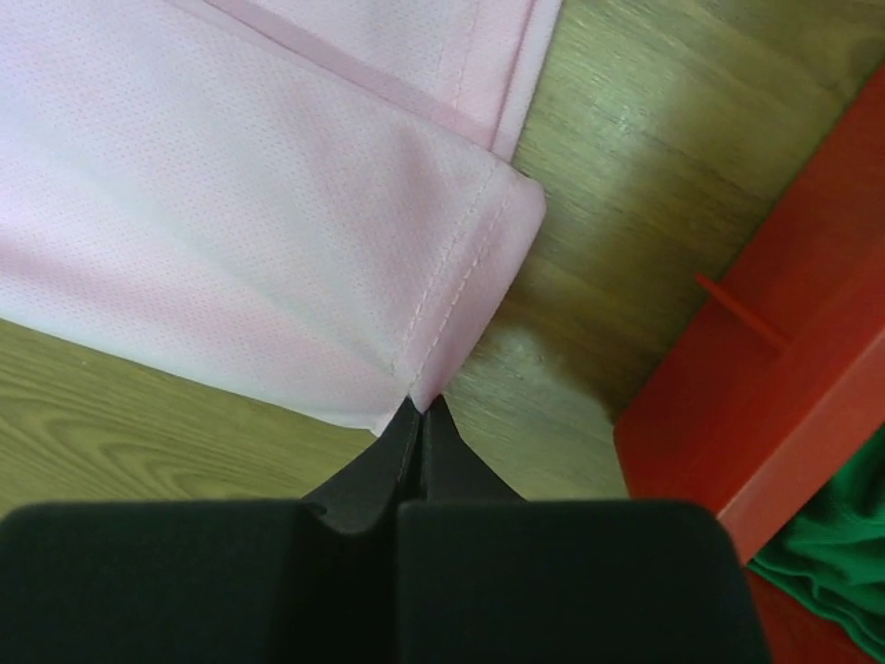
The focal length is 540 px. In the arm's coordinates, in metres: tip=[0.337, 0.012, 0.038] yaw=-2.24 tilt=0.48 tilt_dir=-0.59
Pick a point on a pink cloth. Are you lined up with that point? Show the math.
Pink cloth: at (250, 208)
Going straight down, the gripper lands at: (430, 368)
Error right in the picture ≈ -0.046 m
Error up in the picture ≈ 0.052 m
Picture right, in the arm's axes = (cos(yaw), sin(yaw)) = (cos(-2.24), sin(-2.24)) = (-0.620, -0.784)
Picture up, in the arm's axes = (-sin(yaw), cos(yaw)) = (0.784, -0.620)
Move = error right × picture right + error up × picture up = -0.046 × (-0.620, -0.784) + 0.052 × (0.784, -0.620) = (0.069, 0.004) m
Target = tip + move = (0.337, 0.012) + (0.069, 0.004) = (0.406, 0.016) m
Length of the move = √(0.069² + 0.004²) = 0.069 m
Lined up (within 0.02 m)? 0.069 ≥ 0.02, so no
